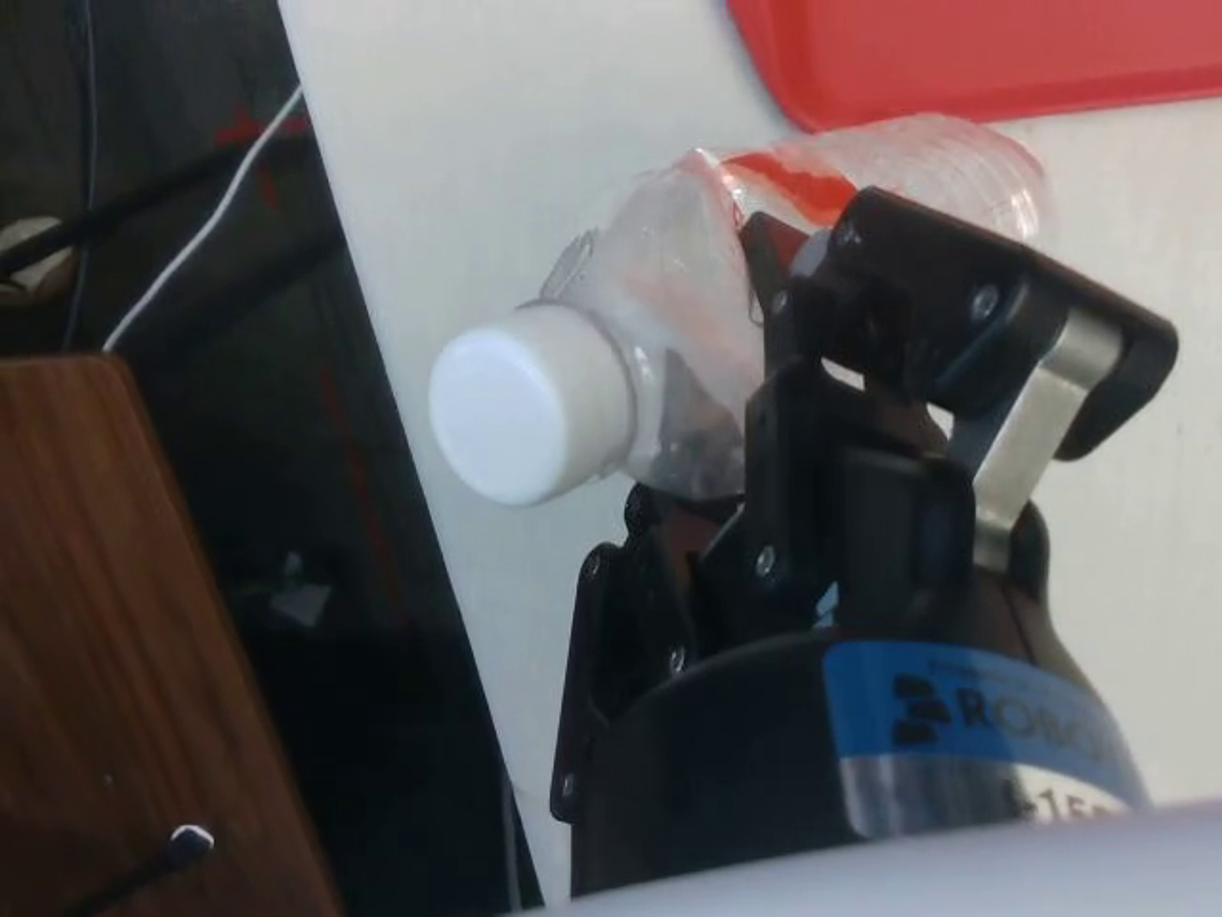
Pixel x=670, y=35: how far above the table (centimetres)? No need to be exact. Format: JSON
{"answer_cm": 0}

